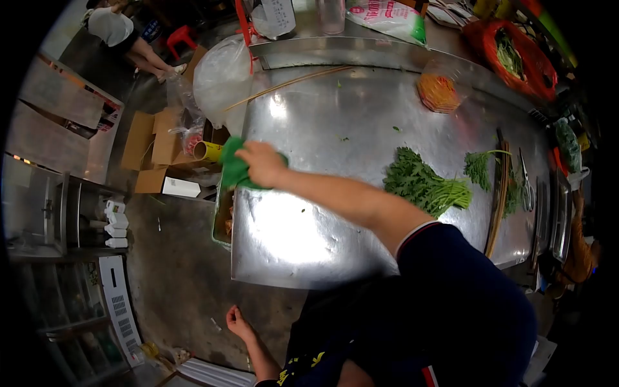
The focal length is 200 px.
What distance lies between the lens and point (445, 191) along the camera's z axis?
1.189 feet

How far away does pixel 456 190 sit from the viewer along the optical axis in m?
0.361

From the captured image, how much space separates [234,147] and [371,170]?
33.3 cm

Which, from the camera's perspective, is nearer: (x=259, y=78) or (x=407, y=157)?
(x=407, y=157)

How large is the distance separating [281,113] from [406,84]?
37.4 centimetres

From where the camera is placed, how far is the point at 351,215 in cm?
27.5

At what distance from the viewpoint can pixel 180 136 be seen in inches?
41.57

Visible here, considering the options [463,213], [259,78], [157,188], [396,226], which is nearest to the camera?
[396,226]

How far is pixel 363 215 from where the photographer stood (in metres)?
0.258

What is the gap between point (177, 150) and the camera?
3.490ft

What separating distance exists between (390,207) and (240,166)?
349 millimetres

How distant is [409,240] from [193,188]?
1025 mm

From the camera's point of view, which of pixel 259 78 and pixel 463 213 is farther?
pixel 259 78

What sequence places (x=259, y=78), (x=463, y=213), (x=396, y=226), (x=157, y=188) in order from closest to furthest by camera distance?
(x=396, y=226) → (x=463, y=213) → (x=259, y=78) → (x=157, y=188)

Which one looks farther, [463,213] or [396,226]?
[463,213]

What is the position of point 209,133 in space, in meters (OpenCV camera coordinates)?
(-0.483, -0.309, 0.890)

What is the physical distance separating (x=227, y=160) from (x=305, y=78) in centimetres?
30.8

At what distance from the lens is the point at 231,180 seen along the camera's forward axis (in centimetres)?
46.5

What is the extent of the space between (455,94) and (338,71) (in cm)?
34.9

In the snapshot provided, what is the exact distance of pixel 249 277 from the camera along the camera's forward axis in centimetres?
42.4

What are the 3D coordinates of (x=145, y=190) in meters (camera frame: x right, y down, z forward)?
(-1.158, -0.032, 1.105)

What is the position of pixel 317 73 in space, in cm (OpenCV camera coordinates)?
(3.8, -34.7, 49.1)

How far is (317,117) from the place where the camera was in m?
0.463
